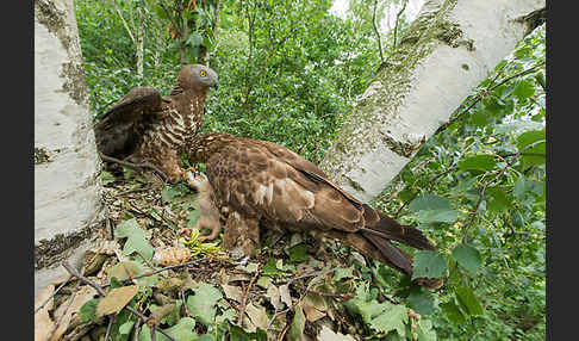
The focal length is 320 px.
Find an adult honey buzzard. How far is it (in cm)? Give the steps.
Position in the image: (293, 202)
Edges: (188, 156), (441, 280)
Size in pixels = √((441 - 188)² + (280 - 156)²) = 282 px
Real size ≈ 46.0 cm
Distance = focal length × real size / size in pixels = 320 × 46.0 / 282 = 52.2 cm
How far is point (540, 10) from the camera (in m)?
0.411
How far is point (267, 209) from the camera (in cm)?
51.7
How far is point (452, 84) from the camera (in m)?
0.438
